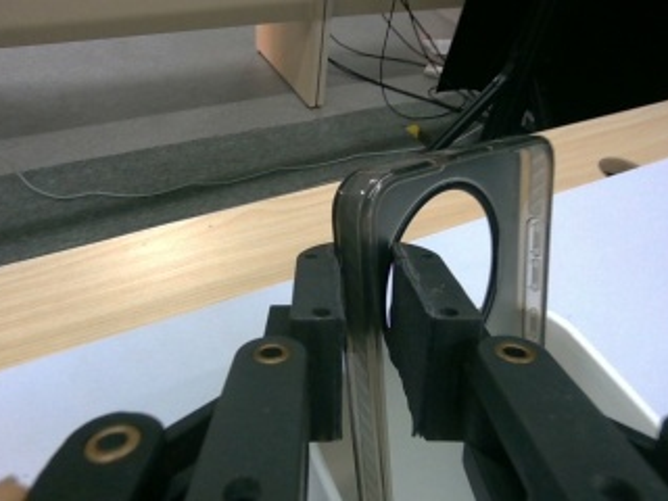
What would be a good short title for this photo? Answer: Gripper Holding a Clear Phone Case
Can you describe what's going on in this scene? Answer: A black two-fingered gripper is holding a clear, greyish phone case with a large round opening. Below it is a white container on a white surface with a light wood edge. Behind that are a grey floor, some loose cables and a dark object at the upper right.
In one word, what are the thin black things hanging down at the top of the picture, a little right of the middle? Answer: Cables
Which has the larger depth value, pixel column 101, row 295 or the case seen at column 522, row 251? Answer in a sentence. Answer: Pixel column 101, row 295 is more distant.
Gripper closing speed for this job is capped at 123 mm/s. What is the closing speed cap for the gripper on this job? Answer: 123 mm/s
